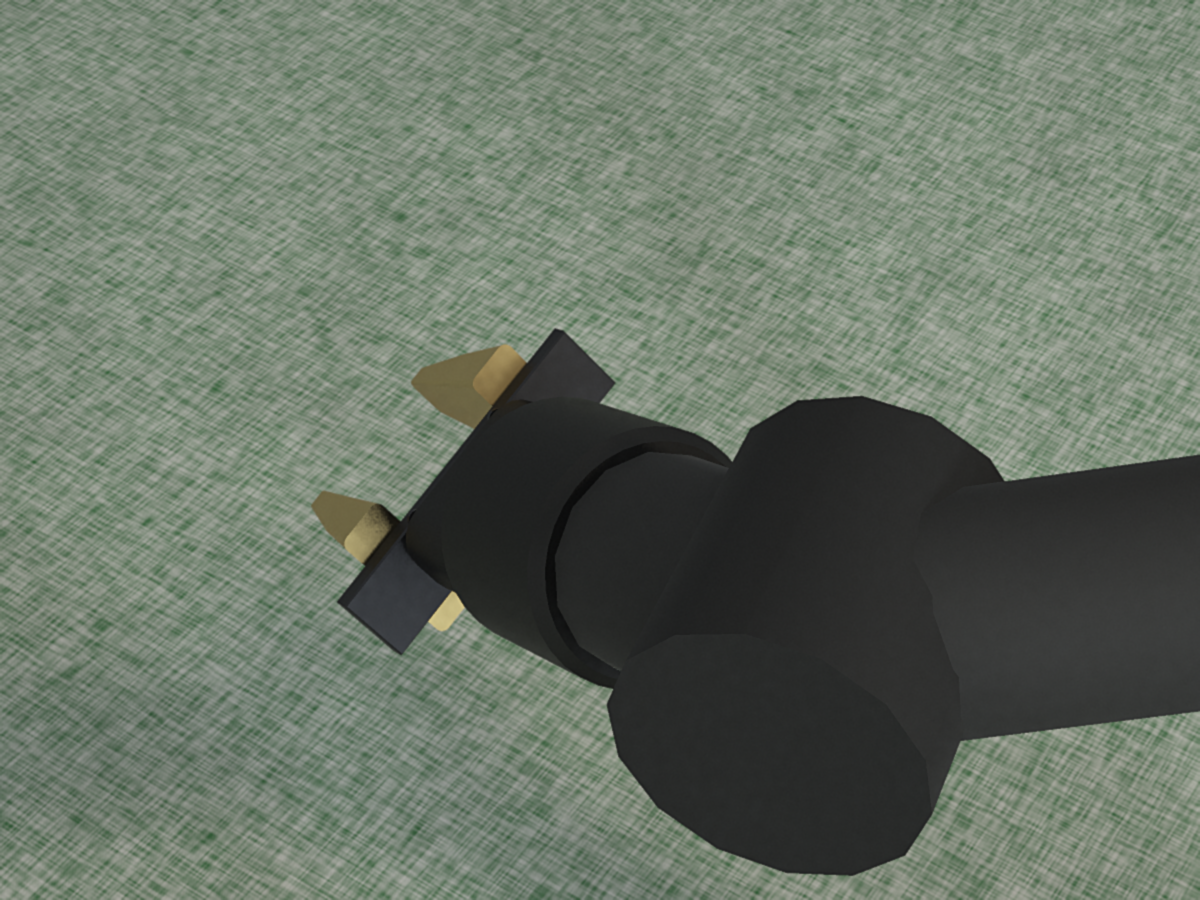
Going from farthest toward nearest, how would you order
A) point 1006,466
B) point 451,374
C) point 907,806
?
point 1006,466, point 451,374, point 907,806

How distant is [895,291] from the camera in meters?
1.324

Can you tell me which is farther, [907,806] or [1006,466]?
[1006,466]

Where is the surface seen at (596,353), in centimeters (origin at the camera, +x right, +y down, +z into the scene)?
(-0.2, -5.0, 127.8)

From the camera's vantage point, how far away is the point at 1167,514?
482 mm

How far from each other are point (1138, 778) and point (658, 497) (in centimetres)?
60.6

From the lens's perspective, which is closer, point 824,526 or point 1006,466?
point 824,526

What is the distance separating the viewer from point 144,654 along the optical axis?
1.116 m

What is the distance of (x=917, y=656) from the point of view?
1.559 feet

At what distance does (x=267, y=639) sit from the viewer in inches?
44.30

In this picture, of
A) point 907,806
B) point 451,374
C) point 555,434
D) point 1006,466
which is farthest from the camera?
point 1006,466

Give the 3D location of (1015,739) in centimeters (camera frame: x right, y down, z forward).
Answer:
(18.6, 13.0, 109.8)

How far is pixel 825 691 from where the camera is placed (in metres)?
0.467

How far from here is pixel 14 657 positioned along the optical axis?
3.647ft

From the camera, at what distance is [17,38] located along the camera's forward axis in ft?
4.812

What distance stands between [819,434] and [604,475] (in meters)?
0.067

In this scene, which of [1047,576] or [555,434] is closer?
[1047,576]

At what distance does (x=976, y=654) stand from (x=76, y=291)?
897mm

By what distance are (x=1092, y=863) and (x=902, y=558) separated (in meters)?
0.604

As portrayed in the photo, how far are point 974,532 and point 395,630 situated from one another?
0.201 m

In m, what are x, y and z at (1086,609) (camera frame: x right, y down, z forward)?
(0.095, 0.031, 0.479)

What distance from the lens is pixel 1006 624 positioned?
1.580 ft

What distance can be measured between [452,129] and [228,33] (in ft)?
0.544
